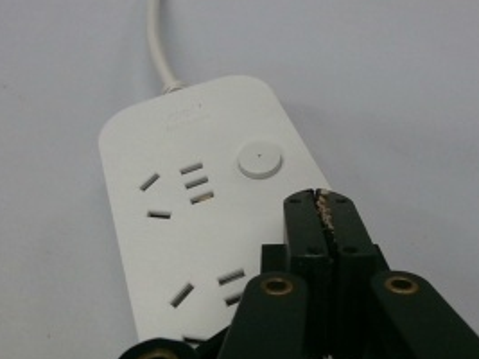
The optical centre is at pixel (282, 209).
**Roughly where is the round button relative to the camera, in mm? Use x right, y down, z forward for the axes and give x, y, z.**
(-7, -18, 131)

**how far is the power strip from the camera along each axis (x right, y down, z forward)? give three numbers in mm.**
(-25, -17, 133)

